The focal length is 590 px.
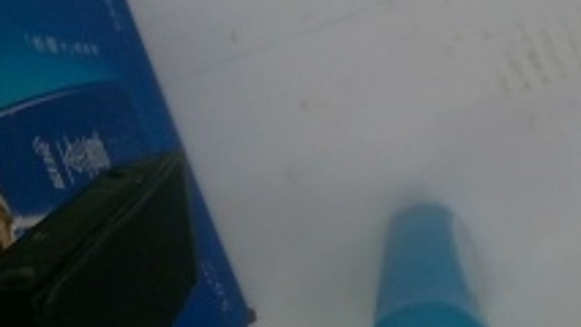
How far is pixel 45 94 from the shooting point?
9.87 inches

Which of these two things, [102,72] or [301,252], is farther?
[301,252]

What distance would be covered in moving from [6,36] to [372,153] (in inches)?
7.34

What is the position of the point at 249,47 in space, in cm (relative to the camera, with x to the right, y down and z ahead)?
(-2.2, -6.7, 34.5)

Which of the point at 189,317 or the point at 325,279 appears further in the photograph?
the point at 325,279

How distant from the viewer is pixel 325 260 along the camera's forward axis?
354 mm

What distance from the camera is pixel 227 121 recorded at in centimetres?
35.3

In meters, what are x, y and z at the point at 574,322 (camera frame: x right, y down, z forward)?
(0.170, 0.097, 0.336)

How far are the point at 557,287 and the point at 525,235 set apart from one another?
0.125 ft

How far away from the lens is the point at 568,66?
310mm

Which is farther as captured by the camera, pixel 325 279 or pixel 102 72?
pixel 325 279

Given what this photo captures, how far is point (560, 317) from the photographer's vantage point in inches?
13.29

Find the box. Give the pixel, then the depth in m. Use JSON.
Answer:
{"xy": [53, 104], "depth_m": 0.253}

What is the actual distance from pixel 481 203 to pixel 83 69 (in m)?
0.219

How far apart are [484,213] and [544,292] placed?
6.2 centimetres

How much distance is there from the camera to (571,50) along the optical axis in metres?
0.309

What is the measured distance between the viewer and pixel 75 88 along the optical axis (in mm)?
273

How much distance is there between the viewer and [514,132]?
0.322 metres
